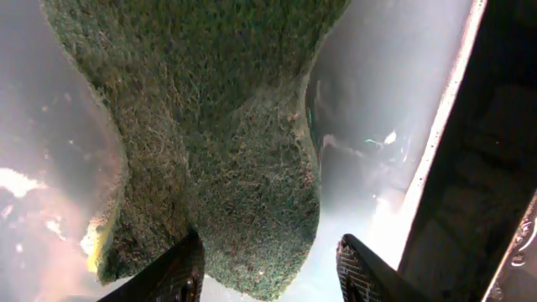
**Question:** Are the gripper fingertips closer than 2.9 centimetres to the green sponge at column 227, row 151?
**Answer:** Nope

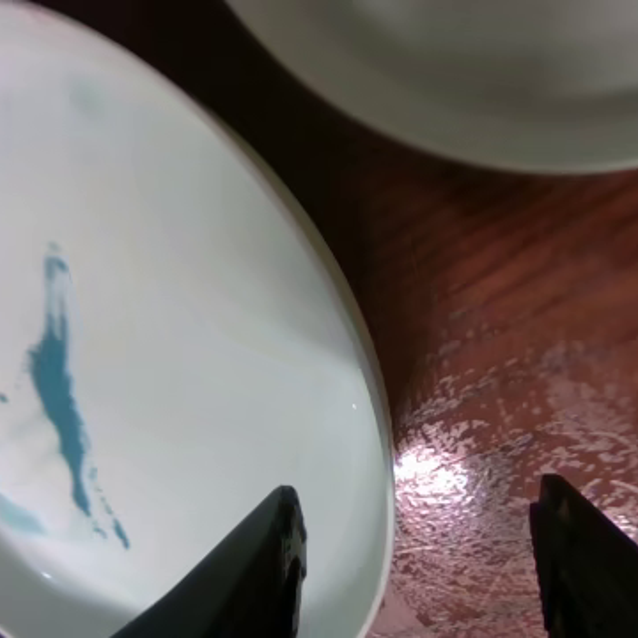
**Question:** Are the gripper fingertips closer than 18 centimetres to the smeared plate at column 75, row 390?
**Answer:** Yep

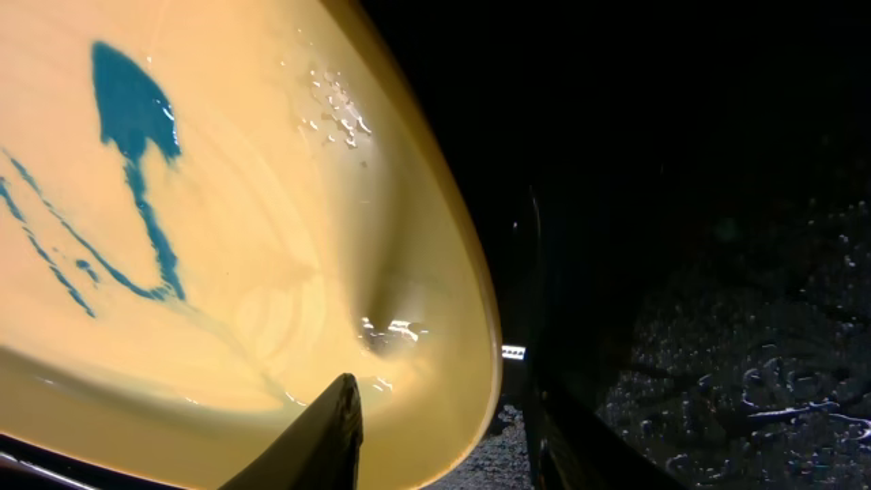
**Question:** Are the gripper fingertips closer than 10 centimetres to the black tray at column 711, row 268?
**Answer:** Yep

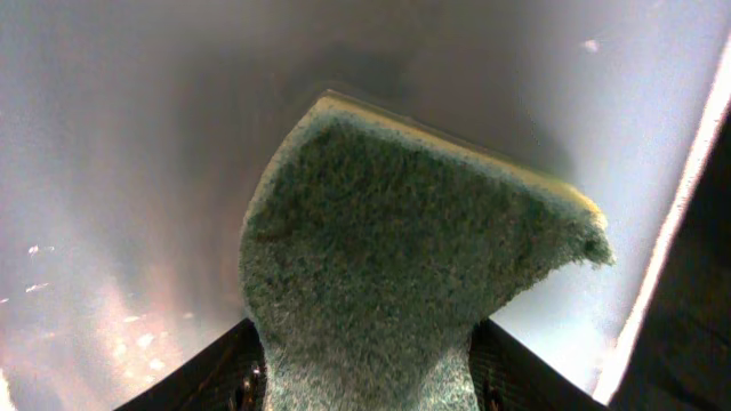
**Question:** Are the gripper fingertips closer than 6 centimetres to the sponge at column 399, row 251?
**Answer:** Yep

